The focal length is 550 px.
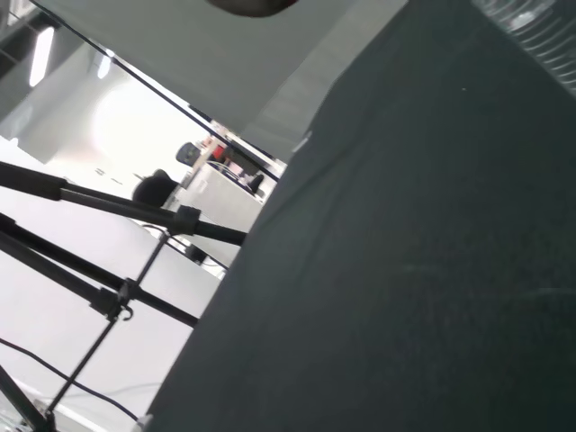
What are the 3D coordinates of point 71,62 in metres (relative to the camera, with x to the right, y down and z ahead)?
(-2.376, -1.680, 6.023)

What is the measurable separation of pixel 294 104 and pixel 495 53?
5.015 ft

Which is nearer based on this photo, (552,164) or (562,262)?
(562,262)

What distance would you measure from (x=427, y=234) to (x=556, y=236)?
84 millimetres

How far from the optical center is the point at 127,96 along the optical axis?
6142 mm

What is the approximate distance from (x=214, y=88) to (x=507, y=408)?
182.1 centimetres

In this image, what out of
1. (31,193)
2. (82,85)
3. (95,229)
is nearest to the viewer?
(31,193)

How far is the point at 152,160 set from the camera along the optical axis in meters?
6.29

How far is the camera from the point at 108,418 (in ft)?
6.21

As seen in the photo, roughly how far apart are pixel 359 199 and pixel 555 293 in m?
0.23

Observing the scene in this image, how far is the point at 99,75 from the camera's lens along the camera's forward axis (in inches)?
239.92

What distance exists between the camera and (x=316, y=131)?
0.72 metres

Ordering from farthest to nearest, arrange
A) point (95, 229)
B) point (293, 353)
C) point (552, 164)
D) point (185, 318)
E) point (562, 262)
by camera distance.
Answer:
1. point (95, 229)
2. point (185, 318)
3. point (293, 353)
4. point (552, 164)
5. point (562, 262)

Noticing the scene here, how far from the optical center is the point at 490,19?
39.4 cm

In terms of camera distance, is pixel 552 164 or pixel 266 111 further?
pixel 266 111

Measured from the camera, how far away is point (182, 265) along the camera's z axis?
2375 millimetres

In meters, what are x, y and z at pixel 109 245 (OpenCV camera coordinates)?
(-0.678, 0.106, 2.069)

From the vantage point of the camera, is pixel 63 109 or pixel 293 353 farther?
pixel 63 109

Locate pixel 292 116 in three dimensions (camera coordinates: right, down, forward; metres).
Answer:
(0.005, -0.348, 1.898)

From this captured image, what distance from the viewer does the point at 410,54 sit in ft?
1.75

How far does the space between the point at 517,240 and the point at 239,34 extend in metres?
1.56

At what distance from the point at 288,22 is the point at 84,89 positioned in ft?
16.86

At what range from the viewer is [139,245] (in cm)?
212.5
